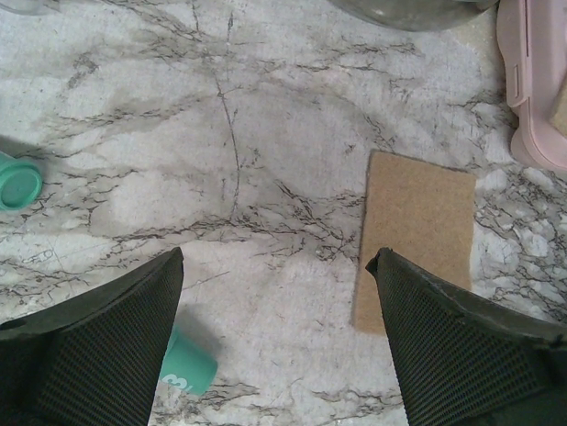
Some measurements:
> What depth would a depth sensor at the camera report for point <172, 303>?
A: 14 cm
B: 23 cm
A
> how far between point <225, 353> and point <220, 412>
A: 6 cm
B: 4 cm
B
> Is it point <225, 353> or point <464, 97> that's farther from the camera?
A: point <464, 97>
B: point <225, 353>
A
